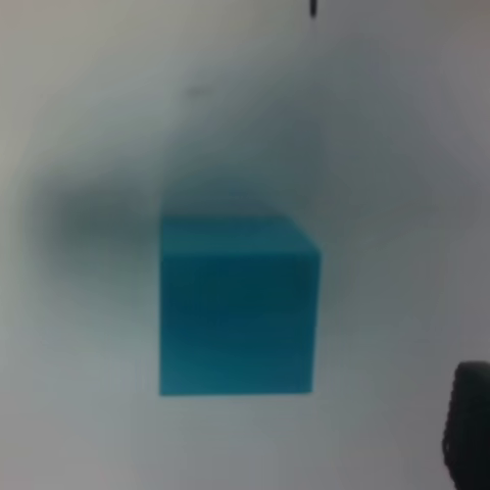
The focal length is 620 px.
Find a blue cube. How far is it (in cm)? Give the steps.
Position in the image: (241, 276)
Edges: (160, 306), (316, 306)
Apparent span = 316 - 160 = 156 px
Actual span ≈ 4.2 cm
Depth = focal length * actual span / apparent span = 620 * 4.2 / 156 = 16.7 cm
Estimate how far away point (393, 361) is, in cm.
21.7
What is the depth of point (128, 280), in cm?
20.7
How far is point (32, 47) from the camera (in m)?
0.190
